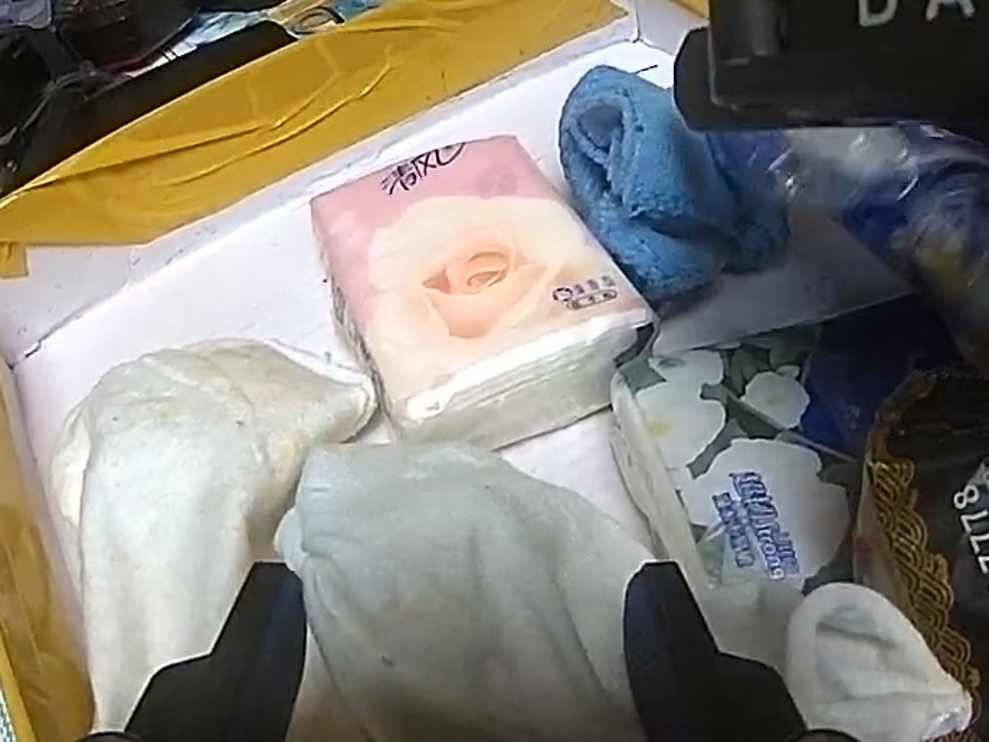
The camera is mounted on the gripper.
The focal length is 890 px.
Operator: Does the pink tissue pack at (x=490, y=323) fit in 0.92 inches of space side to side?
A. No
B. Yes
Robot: A
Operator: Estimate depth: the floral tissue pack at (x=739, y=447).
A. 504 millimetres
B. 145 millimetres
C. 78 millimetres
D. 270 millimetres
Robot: B
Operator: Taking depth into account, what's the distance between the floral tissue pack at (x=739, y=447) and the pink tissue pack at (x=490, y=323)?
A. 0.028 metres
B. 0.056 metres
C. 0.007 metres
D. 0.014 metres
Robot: B
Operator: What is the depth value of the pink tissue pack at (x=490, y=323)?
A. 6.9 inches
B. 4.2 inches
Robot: A
